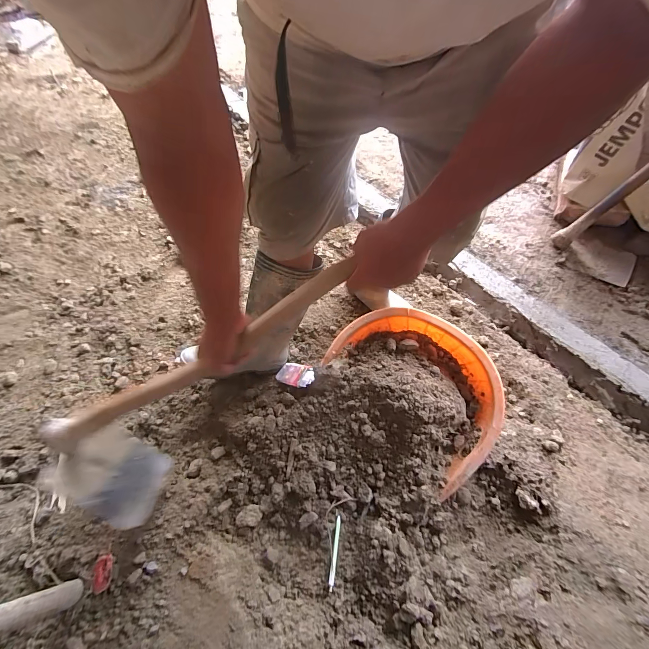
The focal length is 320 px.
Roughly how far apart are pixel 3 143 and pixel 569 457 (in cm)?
232.7

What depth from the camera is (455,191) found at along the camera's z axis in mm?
351

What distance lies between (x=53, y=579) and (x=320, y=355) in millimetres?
766

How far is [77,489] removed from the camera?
0.594 metres

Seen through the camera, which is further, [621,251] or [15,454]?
[621,251]

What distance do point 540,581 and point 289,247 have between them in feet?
2.817

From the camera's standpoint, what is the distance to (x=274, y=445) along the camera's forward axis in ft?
2.564

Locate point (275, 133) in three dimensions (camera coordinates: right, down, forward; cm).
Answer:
(-7.5, -29.1, 48.7)

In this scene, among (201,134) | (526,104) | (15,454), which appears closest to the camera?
(526,104)

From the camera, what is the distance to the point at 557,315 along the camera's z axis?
3.274ft

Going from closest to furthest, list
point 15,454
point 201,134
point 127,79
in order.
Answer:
point 127,79
point 201,134
point 15,454

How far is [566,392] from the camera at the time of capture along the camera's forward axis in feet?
2.928

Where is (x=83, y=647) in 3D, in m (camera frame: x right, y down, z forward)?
(-0.471, 0.631, 0.625)

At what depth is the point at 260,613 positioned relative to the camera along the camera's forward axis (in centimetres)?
66.7

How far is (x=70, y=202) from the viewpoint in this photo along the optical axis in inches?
47.81

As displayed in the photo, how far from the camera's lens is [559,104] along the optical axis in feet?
0.891

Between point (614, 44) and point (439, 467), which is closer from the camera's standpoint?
point (614, 44)

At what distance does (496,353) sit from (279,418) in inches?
25.56

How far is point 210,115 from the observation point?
0.314 metres

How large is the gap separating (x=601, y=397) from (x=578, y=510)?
1.170ft

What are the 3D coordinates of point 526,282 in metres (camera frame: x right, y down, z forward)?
(0.697, -0.144, 1.102)

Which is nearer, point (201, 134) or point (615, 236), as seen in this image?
point (201, 134)

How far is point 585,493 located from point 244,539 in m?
0.782
